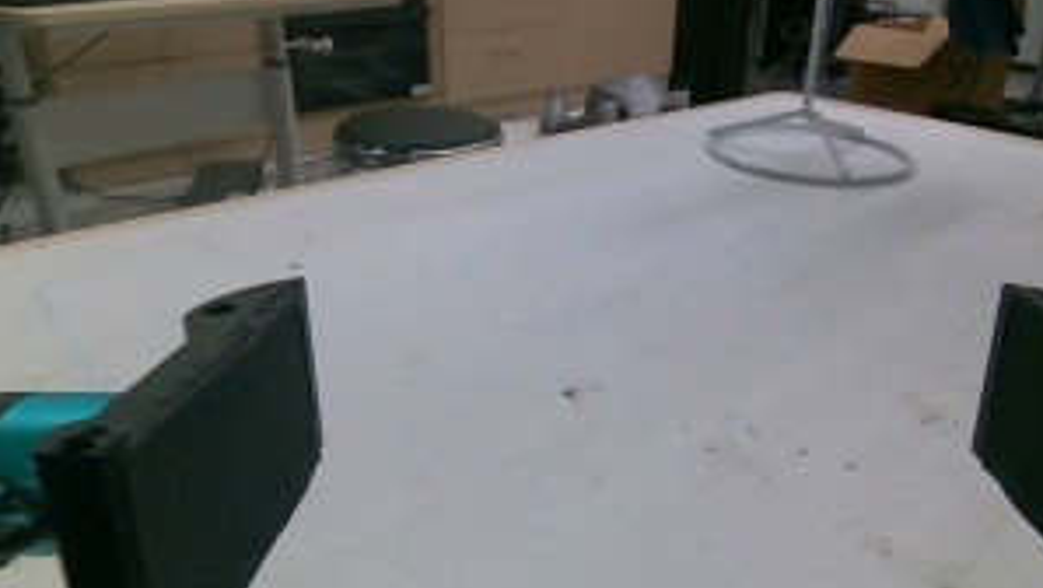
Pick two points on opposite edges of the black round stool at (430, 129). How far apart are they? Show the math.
Real size ≈ 29.4 cm
Opposite edges: (339, 143), (491, 121)
Size in pixels = √((491 − 339)² + (143 − 121)²) = 154 px
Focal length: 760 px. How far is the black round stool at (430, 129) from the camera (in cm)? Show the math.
Distance = focal length × real size / size in pixels = 760 × 29.4 / 154 = 145.1 cm
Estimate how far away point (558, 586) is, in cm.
17.9
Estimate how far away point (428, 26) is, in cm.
291.3
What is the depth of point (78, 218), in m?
2.116
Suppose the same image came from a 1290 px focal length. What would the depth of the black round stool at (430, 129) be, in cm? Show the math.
Distance = focal length × real size / size in pixels = 1290 × 29.4 / 154 = 246.3 cm
